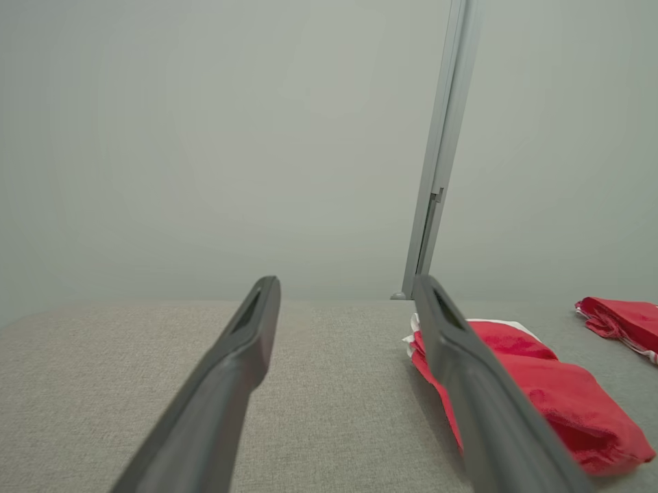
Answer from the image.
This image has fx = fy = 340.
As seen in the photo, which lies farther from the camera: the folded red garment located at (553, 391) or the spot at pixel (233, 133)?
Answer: spot at pixel (233, 133)
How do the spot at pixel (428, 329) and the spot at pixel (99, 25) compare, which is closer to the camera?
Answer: spot at pixel (428, 329)
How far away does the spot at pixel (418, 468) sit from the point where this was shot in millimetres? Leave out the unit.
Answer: 242
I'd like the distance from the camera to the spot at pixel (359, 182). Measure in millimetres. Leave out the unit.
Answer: 715
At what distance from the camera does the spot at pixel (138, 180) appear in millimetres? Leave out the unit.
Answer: 664
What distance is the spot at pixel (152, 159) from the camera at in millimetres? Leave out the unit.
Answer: 652
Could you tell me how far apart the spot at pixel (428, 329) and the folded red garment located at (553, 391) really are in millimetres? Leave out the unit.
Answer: 231
